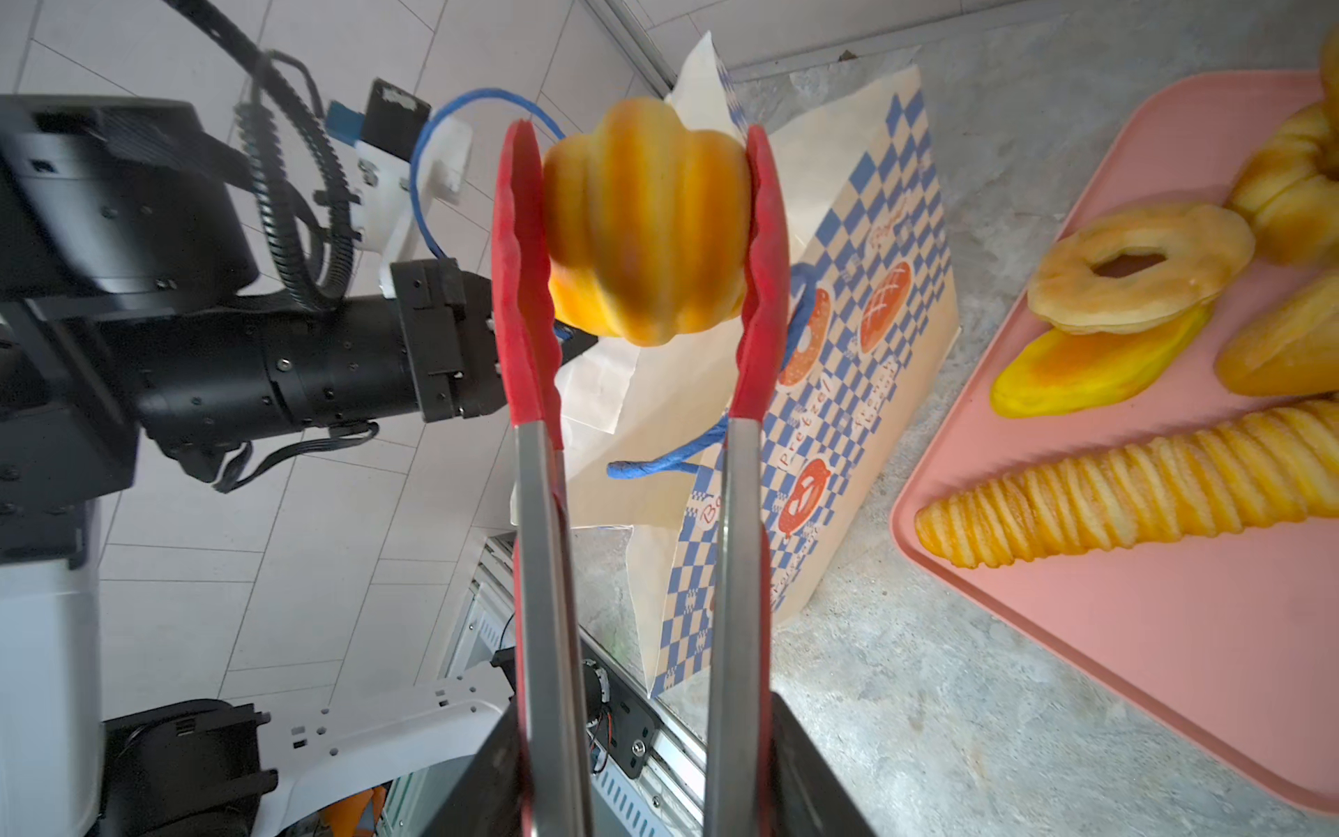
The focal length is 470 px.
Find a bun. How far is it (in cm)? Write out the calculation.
Pixel: (646, 224)
Endpoints: (546, 224), (750, 219)
Apparent size = √((750 − 546)² + (224 − 219)²) = 204 px
Actual size ≈ 5.0 cm
Distance = focal length × actual size ÷ apparent size = 470 × 5.0 ÷ 204 = 11.5 cm
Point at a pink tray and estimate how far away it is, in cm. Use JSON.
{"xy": [1131, 623], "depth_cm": 30.9}
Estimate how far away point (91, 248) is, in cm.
16.6
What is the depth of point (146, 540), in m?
0.504
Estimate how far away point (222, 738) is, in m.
0.326
